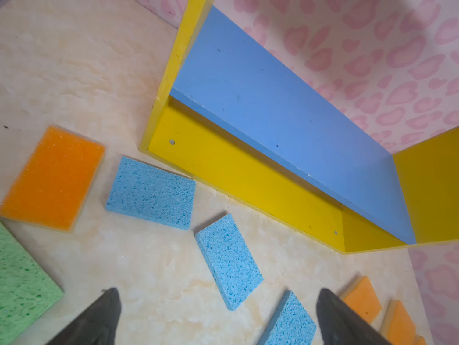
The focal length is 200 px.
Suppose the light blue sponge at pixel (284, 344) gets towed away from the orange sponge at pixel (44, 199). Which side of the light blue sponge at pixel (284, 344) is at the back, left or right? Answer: left
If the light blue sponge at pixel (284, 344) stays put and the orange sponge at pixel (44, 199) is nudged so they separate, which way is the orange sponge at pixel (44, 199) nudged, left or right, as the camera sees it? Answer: left
